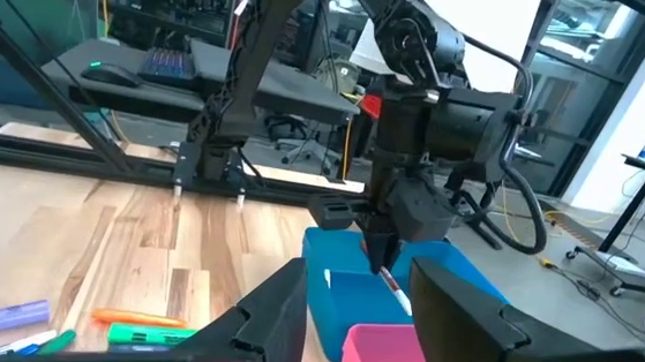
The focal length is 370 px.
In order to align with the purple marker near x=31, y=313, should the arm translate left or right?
left
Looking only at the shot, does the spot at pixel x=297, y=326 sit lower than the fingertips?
yes
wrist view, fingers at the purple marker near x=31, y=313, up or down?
down
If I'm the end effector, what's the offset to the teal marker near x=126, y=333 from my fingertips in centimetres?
19.8 left, 17.6 down and 18.5 forward
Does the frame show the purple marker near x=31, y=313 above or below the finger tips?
below
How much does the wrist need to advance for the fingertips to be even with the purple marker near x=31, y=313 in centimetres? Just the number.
18.1
